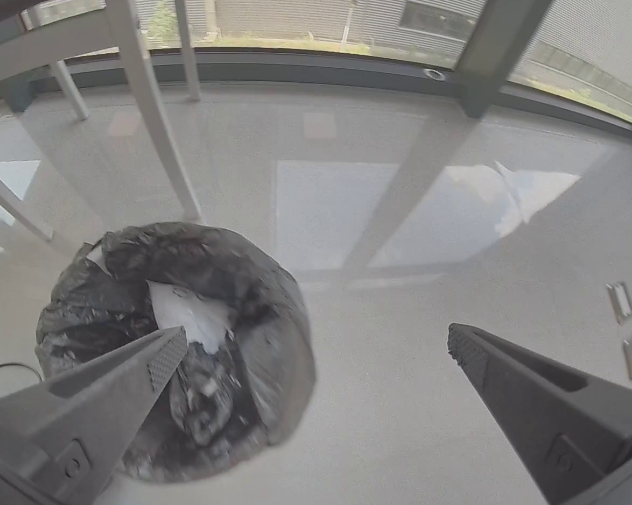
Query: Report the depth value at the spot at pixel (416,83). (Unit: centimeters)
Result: About 72.2 centimeters.
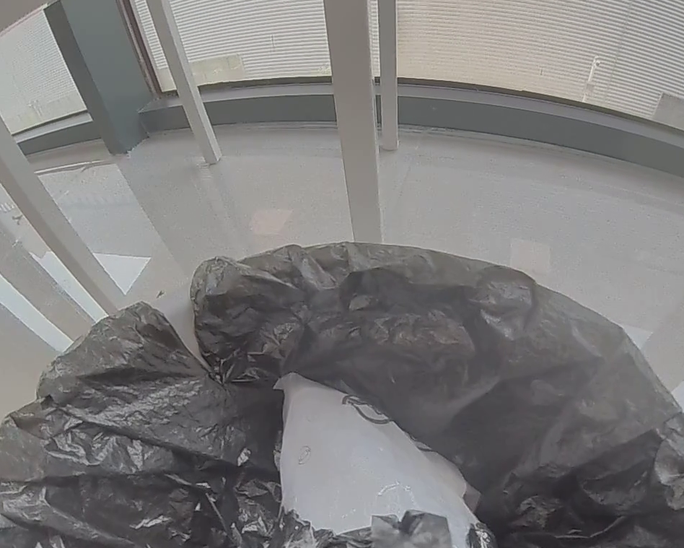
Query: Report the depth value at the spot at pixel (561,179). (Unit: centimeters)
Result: About 55.6 centimeters.
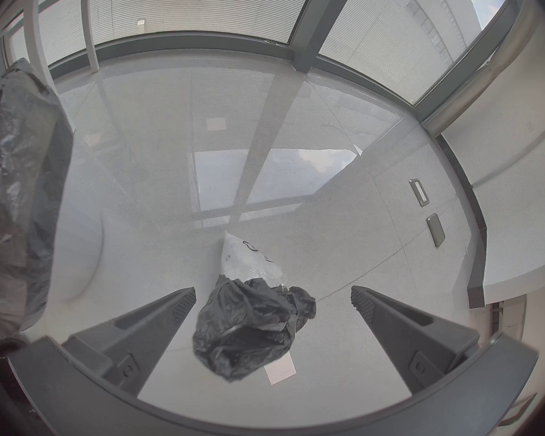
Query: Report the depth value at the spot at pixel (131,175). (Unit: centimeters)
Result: About 22.3 centimeters.
